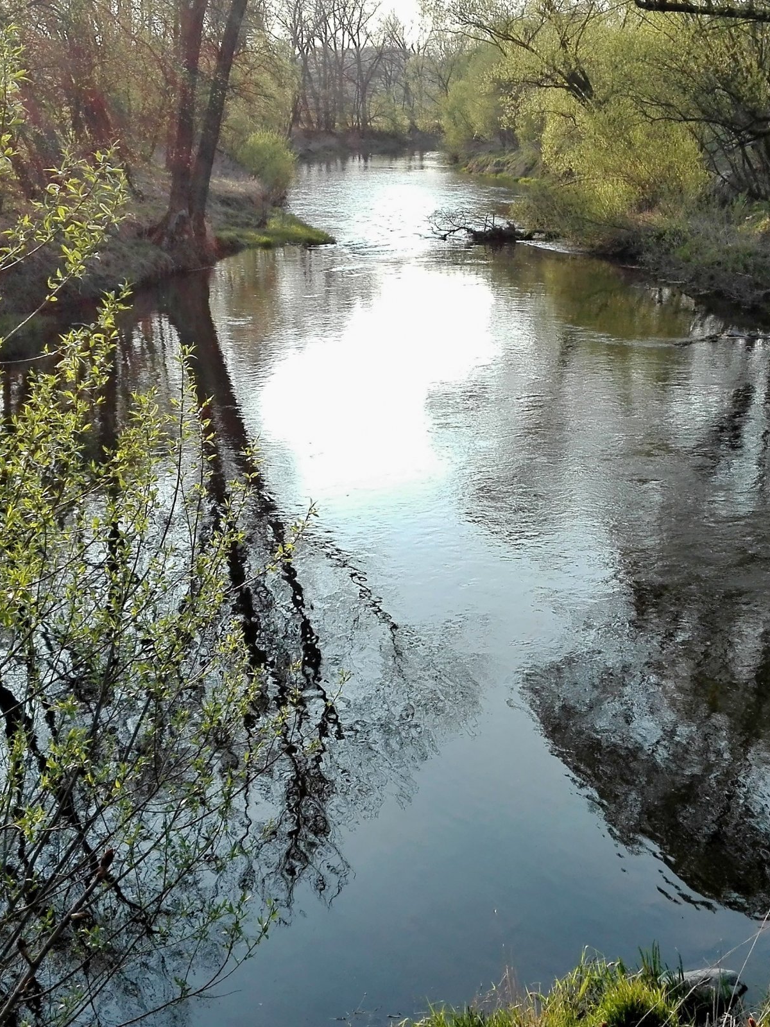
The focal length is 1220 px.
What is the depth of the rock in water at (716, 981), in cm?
759.4
